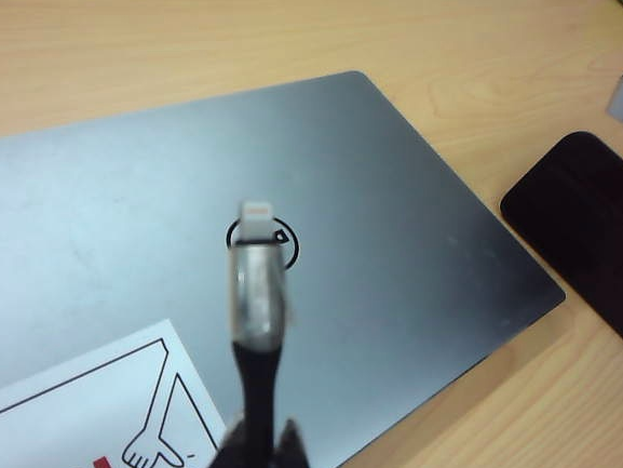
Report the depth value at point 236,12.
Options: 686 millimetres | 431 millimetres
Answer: 431 millimetres
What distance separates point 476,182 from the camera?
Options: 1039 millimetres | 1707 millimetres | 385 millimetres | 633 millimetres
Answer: 385 millimetres
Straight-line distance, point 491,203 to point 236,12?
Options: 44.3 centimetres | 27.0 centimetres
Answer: 27.0 centimetres
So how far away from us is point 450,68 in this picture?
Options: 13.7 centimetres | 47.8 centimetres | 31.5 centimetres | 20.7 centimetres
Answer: 47.8 centimetres
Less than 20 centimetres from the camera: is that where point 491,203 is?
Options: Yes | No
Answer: No
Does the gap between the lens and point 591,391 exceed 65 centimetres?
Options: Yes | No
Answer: No
